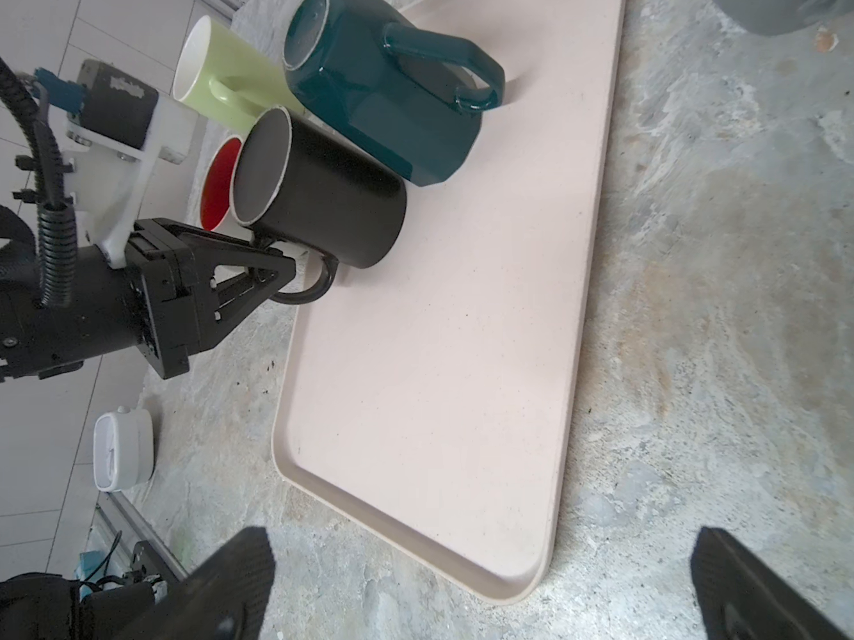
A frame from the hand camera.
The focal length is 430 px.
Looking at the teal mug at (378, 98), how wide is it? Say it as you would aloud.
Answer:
Seven centimetres.
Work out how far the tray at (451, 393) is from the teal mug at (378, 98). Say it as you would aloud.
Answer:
Eighteen centimetres.
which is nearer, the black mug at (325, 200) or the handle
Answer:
The black mug.
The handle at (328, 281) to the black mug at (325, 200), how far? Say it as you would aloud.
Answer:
Seven centimetres.
